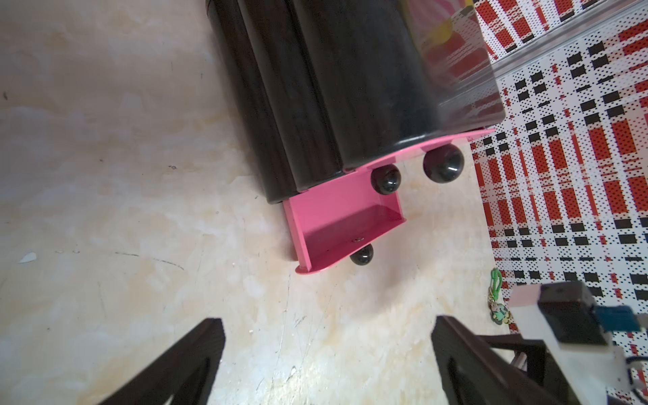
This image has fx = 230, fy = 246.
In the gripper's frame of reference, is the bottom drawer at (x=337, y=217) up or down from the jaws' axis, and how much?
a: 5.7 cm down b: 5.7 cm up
a
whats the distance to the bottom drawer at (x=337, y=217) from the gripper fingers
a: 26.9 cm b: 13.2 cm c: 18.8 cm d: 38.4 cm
c
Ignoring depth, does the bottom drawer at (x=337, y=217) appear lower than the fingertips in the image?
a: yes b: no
b
